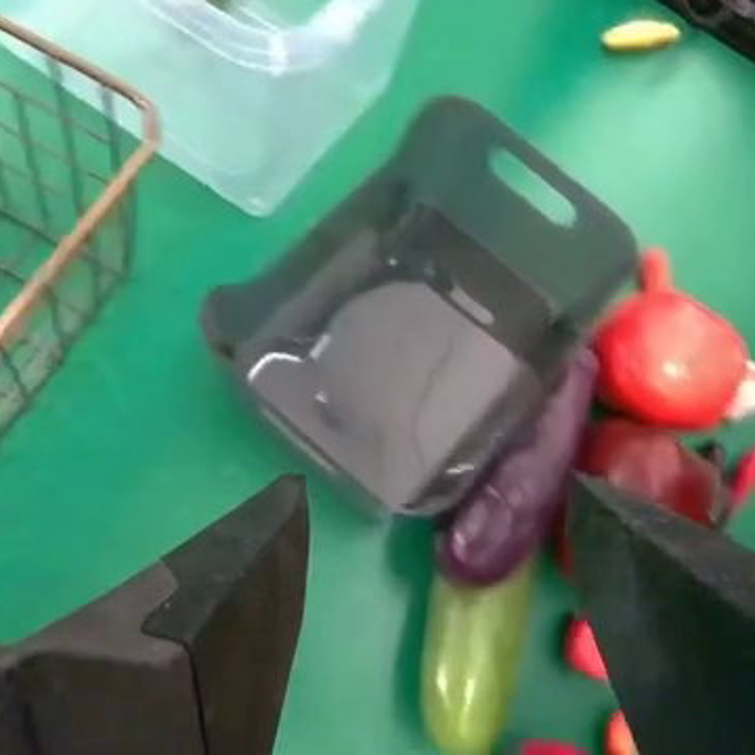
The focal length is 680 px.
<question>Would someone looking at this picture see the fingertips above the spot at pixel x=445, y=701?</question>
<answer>yes</answer>
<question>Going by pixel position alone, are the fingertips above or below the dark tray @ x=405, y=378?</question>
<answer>below</answer>
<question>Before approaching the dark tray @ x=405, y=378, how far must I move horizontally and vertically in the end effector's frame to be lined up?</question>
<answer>0.004 m to the right and 0.071 m down</answer>
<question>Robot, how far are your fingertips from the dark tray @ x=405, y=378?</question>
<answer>0.271 m</answer>
